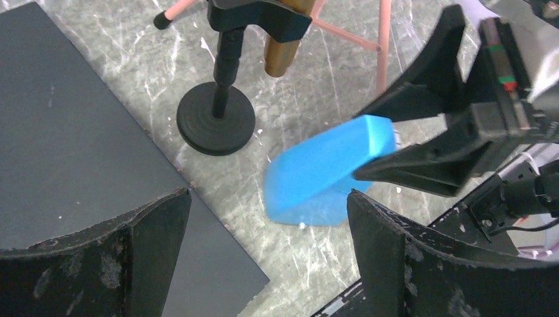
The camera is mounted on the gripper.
In a mirror-image copy of the picture, is the dark slab near column 86, row 168 farther right than the stand leg near column 216, row 118? Yes.
Which answer, right or left, is the mistaken side of the gripper where the stand leg near column 216, row 118 sits in the camera view? Right.
In a NumPy image array indexed as img[row, col] with row 0 at the top, is the row index of the stand leg near column 216, row 118 smaller than that of the dark slab near column 86, row 168? Yes.
